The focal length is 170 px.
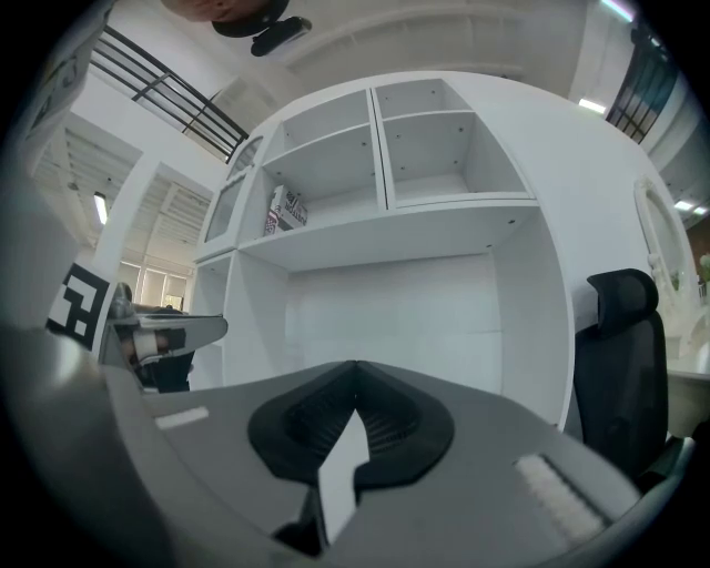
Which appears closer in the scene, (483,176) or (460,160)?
(483,176)

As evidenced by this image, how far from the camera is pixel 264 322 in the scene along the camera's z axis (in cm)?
47.2

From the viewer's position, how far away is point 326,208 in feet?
2.111

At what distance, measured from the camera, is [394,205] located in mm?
281

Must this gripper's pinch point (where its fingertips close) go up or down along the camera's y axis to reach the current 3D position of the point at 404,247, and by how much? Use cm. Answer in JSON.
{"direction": "up", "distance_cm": 13.7}

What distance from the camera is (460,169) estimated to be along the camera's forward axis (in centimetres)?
47.0

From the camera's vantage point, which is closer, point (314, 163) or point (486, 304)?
point (486, 304)

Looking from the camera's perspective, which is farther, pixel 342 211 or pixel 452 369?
pixel 342 211

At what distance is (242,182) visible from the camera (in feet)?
1.551

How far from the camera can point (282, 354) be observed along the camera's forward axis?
52.3 cm

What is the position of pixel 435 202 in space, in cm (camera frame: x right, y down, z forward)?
(13.6, -13.5, 25.8)

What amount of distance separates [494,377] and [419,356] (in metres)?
0.230

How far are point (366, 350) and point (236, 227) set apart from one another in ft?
1.756

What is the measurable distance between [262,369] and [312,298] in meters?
0.300

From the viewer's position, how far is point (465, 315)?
42.4 centimetres

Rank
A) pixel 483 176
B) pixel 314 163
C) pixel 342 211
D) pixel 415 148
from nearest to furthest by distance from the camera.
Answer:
1. pixel 483 176
2. pixel 415 148
3. pixel 314 163
4. pixel 342 211

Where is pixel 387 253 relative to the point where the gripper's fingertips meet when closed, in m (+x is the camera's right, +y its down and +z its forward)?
(0.093, -0.128, 0.348)

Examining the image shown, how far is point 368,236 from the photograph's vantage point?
35.9cm

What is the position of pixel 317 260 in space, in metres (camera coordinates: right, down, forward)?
(-0.118, -0.063, 0.501)

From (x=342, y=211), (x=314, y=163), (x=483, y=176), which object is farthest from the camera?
(x=342, y=211)

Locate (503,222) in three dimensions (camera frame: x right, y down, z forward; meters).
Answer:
(0.296, -0.118, 0.264)

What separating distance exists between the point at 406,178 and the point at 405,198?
84 millimetres

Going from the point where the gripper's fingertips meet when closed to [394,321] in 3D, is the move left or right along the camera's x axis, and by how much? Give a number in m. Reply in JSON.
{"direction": "right", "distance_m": 0.123}

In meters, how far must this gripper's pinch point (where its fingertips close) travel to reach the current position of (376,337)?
0.427

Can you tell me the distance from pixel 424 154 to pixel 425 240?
0.322 metres

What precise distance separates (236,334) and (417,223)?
507 mm

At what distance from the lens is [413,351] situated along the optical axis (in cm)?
46.1
